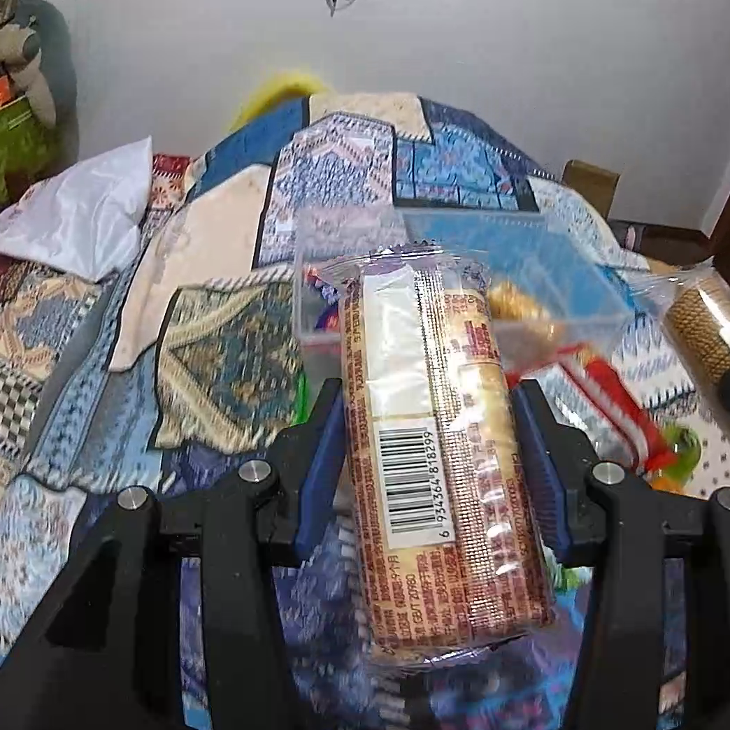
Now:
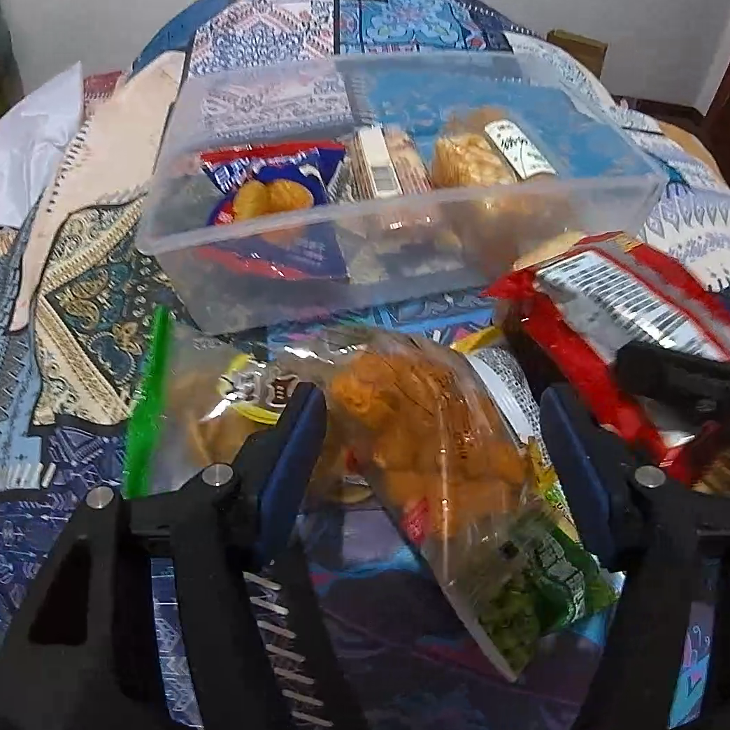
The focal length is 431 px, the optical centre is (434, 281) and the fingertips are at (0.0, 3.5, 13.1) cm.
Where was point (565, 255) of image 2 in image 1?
[542, 365]
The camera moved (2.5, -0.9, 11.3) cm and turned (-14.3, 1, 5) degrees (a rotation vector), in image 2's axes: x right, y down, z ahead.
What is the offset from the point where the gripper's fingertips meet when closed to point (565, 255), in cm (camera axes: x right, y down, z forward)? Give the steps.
Same point in image 1: (542, 365)
Lens distortion: too large to triangulate
Estimated depth ≈ 16.3 cm
Right of the camera = (x - centre x) · depth / focal length = (565 - 434) · 16.3 / 431 = 5.0 cm
Down from the camera = (y - centre y) · depth / focal length = (255 - 281) · 16.3 / 431 = -1.0 cm
Offset = (right, down, depth) - fingertips = (5.0, -1.0, 16.3) - (0.0, 3.5, 13.1) = (5.0, -4.5, 3.2) cm
If I closed now, would that point be between the fingertips? no
